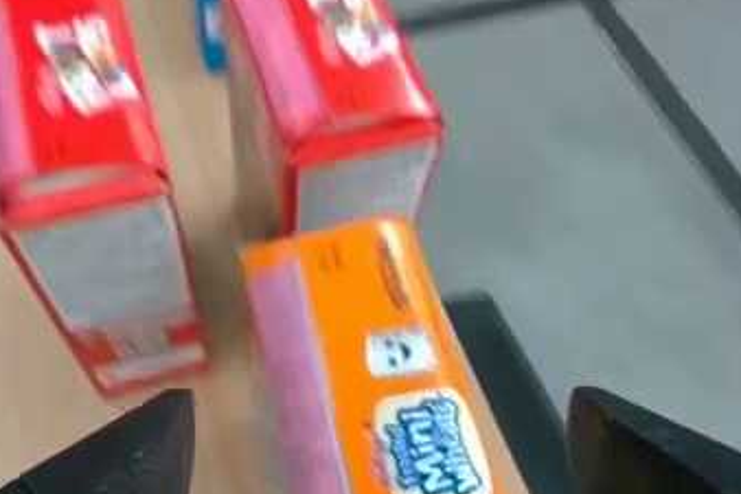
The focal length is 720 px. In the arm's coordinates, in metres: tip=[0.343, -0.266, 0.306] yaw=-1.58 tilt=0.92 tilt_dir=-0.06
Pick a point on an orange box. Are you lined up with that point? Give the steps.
Orange box: pixel (375, 409)
Going straight down, the gripper lands at: (378, 475)
Gap right in the image ≈ 0.000 m
Gap up in the image ≈ 0.013 m
Image right, in the arm's axes = (cos(yaw), sin(yaw)) = (cos(-1.58), sin(-1.58)) = (-0.009, -1.000)
Image up, in the arm's axes = (-sin(yaw), cos(yaw)) = (1.000, -0.009)
Move = gap right × image right + gap up × image up = 0.000 × (-0.009, -1.000) + 0.013 × (1.000, -0.009) = (0.013, 0.000) m
New position = tip + move = (0.343, -0.266) + (0.013, 0.000) = (0.356, -0.266) m
Length of the move = √(0.013² + 0.000²) = 0.013 m
Lined up (within 0.02 m)? 0.013 < 0.02, so yes
